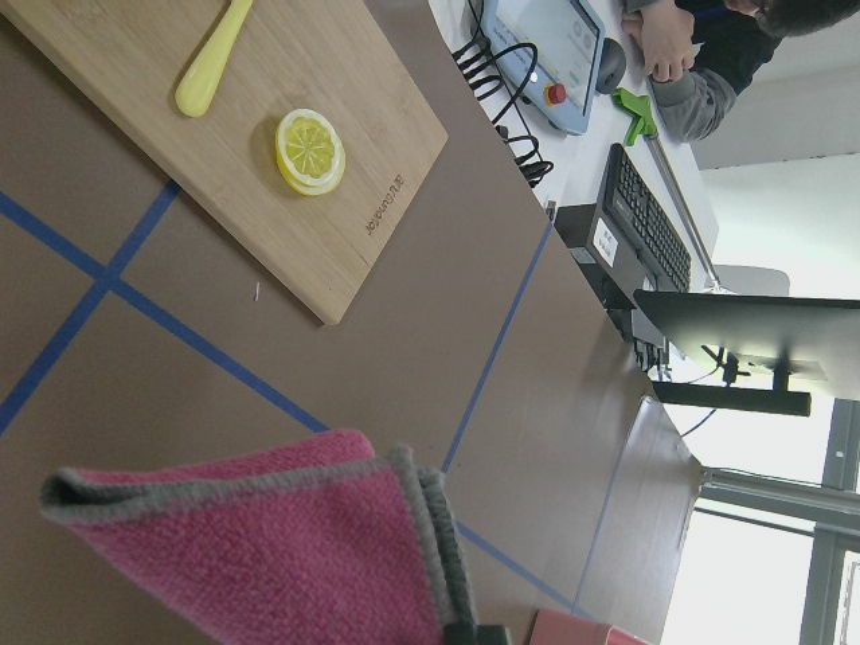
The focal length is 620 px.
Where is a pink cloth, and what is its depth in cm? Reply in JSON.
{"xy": [297, 543], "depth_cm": 16.9}
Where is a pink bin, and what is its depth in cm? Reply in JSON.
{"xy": [566, 624], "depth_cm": 79.8}
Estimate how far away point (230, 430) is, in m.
0.48
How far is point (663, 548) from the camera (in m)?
1.16
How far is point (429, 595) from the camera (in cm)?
16.9
